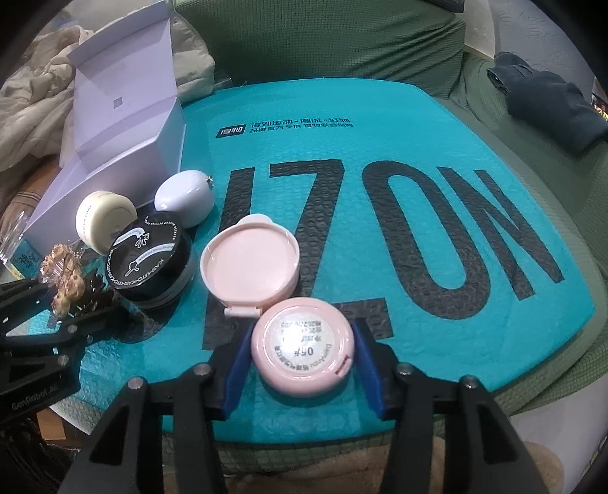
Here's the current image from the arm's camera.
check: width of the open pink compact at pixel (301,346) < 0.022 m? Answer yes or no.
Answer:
No
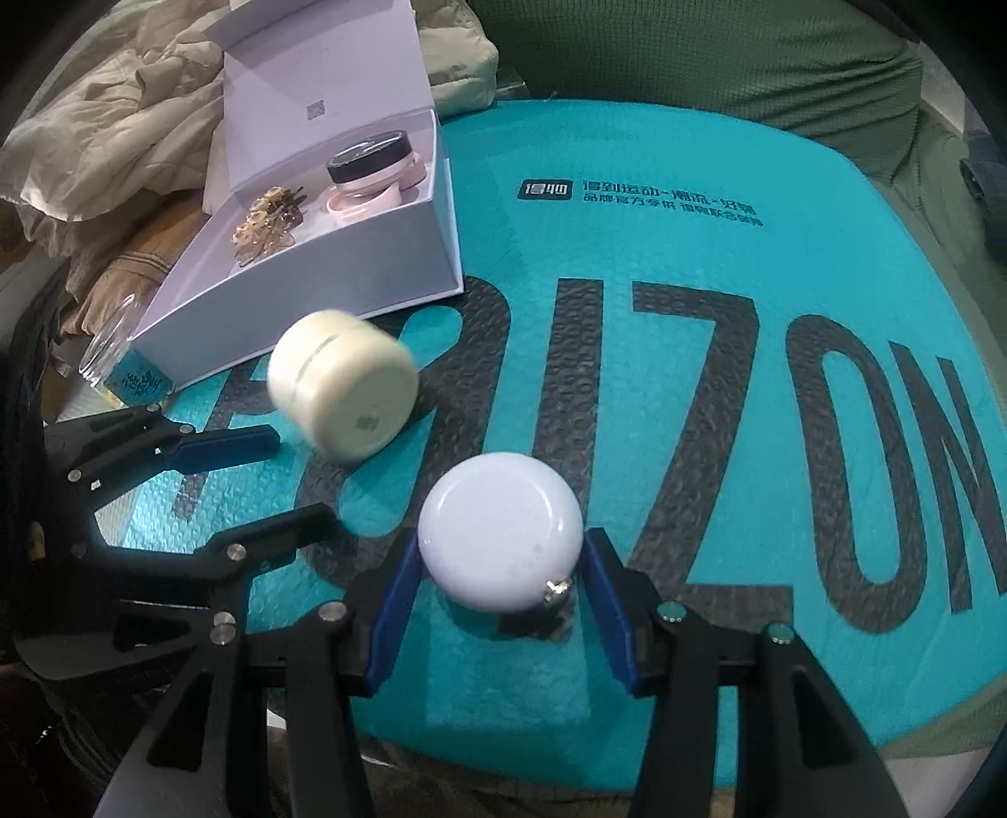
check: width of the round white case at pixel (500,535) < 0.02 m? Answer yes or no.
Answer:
No
